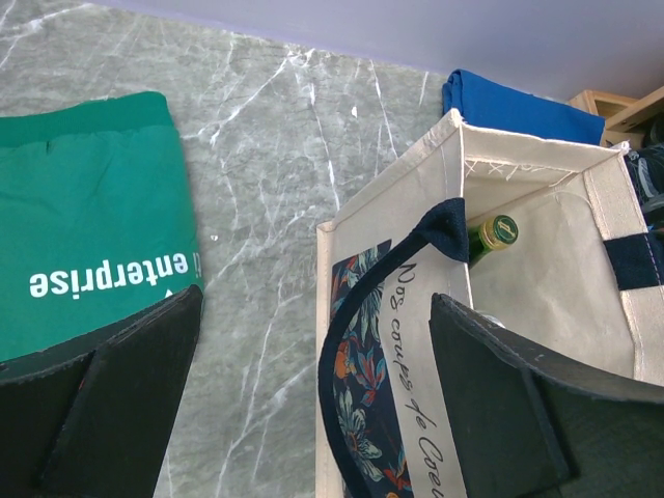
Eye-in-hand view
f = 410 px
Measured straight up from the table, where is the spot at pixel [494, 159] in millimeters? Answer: 235 mm
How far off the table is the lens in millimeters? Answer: 435 mm
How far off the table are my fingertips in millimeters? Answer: 292 mm
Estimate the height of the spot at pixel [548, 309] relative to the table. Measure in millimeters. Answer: 174 mm
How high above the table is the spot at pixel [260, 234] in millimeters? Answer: 0 mm
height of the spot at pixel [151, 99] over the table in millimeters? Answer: 45 mm
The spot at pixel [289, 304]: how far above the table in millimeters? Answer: 0 mm
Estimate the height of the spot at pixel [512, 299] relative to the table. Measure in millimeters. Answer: 137 mm
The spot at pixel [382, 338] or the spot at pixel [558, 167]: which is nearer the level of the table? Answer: the spot at pixel [382, 338]
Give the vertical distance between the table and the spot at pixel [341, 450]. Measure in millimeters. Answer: 139 mm
